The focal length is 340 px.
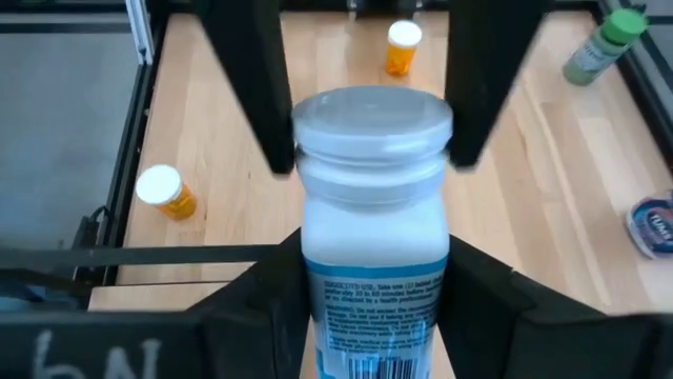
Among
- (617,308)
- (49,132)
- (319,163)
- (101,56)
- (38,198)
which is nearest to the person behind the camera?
(319,163)

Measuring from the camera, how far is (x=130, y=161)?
1.461 ft

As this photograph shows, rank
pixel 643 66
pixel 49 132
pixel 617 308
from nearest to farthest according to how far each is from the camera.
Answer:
pixel 617 308
pixel 643 66
pixel 49 132

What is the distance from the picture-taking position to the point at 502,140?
0.477m

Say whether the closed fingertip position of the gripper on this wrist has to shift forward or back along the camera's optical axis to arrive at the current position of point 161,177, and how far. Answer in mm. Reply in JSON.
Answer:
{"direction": "forward", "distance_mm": 254}

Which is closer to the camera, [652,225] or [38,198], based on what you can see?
[652,225]

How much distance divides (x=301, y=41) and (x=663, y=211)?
1.731 feet

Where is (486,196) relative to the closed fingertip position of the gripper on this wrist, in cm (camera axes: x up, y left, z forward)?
(0.9, -18.6, 33.2)

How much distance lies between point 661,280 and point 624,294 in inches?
2.15

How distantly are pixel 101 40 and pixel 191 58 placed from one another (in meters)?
1.513

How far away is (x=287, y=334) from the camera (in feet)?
0.252

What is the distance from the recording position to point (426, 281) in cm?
8.2

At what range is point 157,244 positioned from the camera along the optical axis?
0.402 m

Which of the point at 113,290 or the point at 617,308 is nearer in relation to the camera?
the point at 113,290

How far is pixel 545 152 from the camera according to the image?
0.471 meters

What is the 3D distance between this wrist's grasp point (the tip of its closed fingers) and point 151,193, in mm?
322

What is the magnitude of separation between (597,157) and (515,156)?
119 mm

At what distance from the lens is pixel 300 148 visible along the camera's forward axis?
81 mm

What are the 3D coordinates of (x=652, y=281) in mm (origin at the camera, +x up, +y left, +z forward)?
(-112, -381, 403)

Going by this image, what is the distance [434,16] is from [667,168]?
1.343 ft

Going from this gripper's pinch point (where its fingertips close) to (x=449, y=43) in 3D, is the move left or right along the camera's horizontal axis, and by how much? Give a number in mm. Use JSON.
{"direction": "right", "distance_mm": 19}

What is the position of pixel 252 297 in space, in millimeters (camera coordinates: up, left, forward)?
(-21, 16, 64)

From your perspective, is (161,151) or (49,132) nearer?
(161,151)

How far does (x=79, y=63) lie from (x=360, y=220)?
198.4cm

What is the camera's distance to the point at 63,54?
157.0cm

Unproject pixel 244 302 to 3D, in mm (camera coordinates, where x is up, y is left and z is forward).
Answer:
(-21, 17, 63)

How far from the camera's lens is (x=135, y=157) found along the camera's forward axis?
45.4 centimetres
